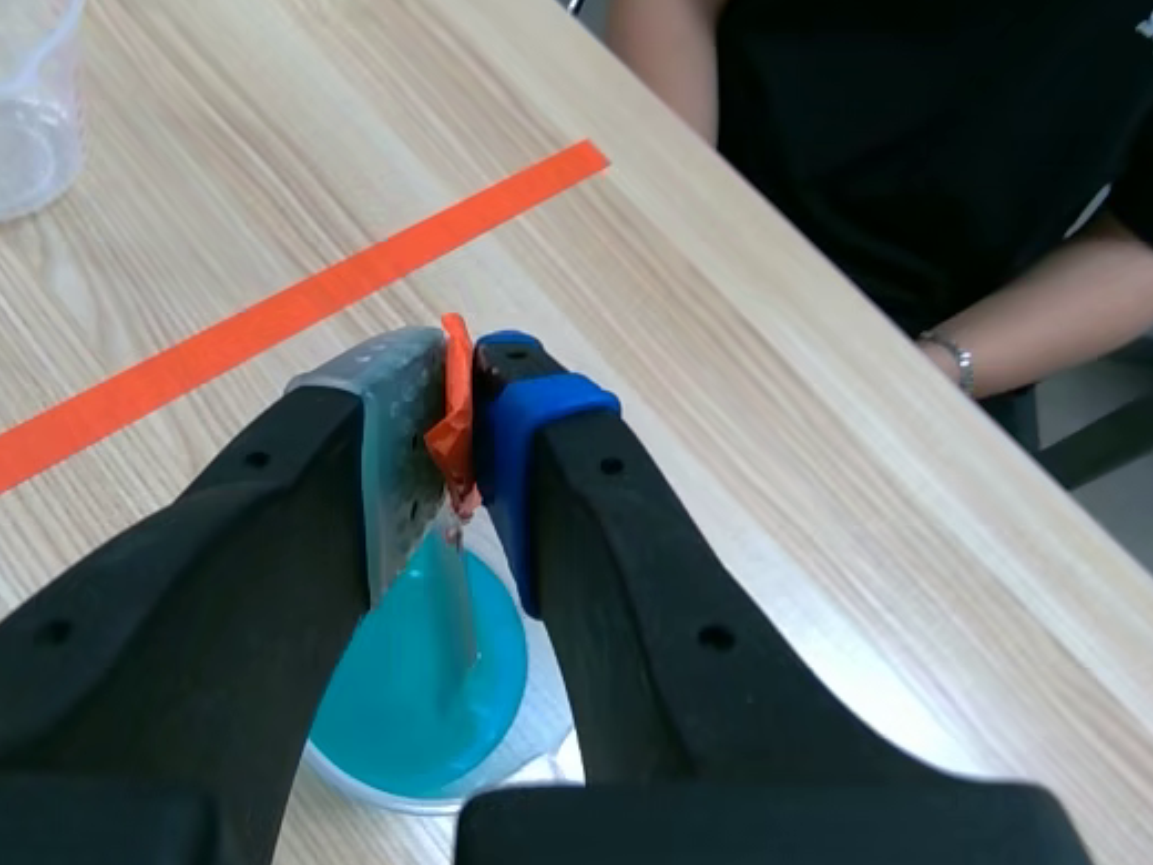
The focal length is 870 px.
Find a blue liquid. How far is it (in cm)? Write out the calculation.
Position in the image: (404, 724)
Edge pixels: (368, 784), (497, 577)
Apparent size = √((497 − 368)² + (784 − 577)²) = 244 px
Real size ≈ 7.3 cm
Depth = focal length × real size ÷ apparent size = 870 × 7.3 ÷ 244 = 26.0 cm
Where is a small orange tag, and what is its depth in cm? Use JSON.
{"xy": [449, 438], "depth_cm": 11.9}
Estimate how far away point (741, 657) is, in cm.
6.4
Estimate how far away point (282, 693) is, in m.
0.088
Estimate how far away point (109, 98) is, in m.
0.385
